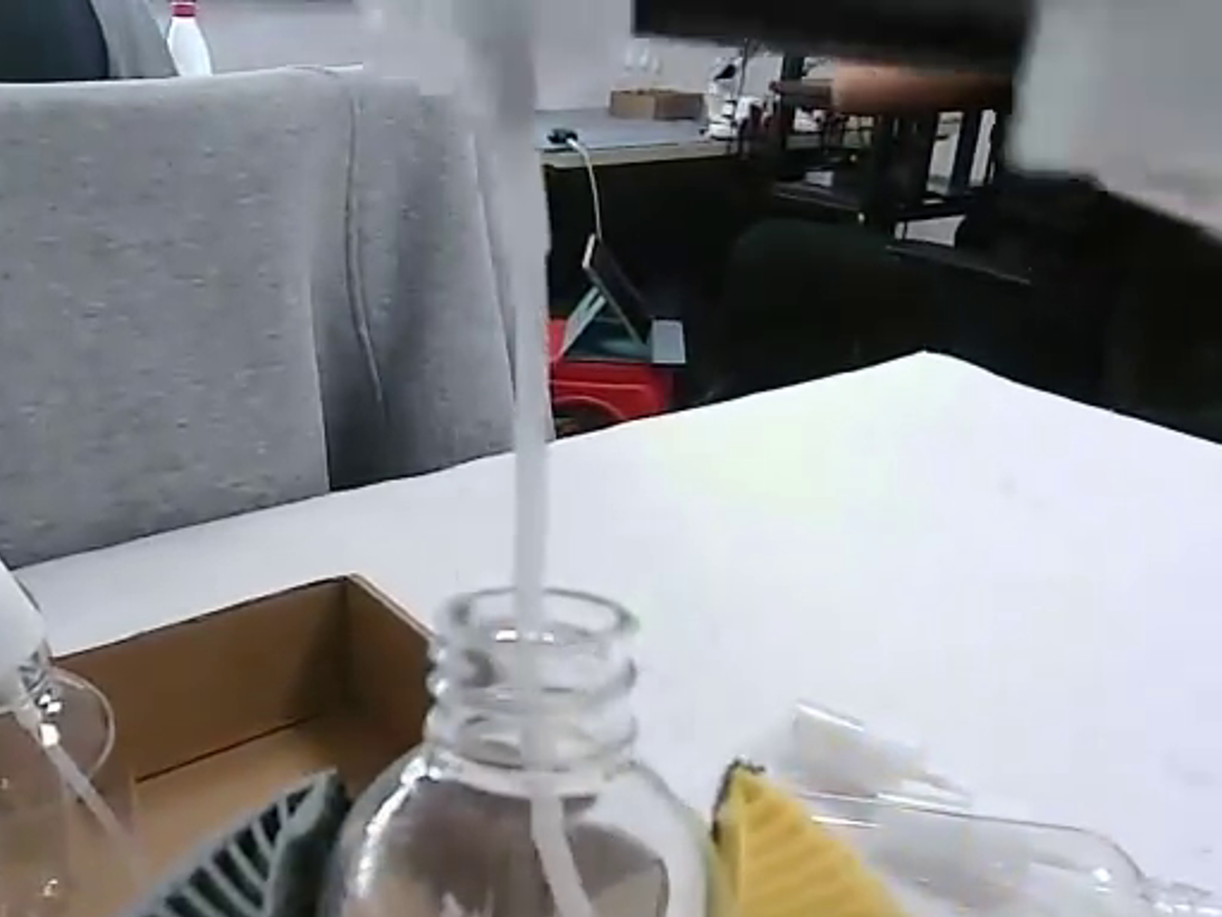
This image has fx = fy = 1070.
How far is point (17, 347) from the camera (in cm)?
44.4
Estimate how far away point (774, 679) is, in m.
0.39
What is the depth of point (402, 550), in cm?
48.3
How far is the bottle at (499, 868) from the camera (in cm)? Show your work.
Physical size ≈ 3.9 cm
Edge pixels: (330, 868), (712, 868)
Apparent size = 712 - 330 = 382 px
Distance = focal length * physical size / apparent size = 1070 * 3.9 / 382 = 10.9 cm
